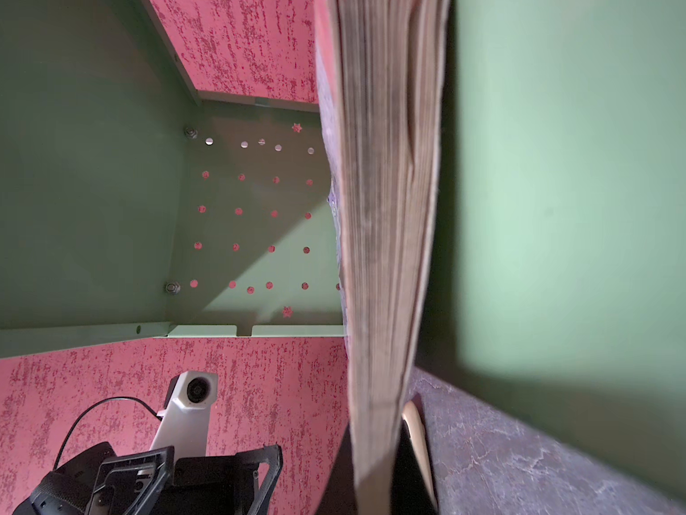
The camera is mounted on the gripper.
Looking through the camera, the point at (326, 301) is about 26.7 cm away.
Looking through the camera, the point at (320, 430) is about 58.2 cm away.
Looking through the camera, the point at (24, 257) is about 13.4 cm away.
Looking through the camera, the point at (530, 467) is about 20.5 cm away.
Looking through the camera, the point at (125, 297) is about 20.2 cm away.
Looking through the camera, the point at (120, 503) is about 22.1 cm away.
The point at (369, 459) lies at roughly 6.5 cm from the camera.
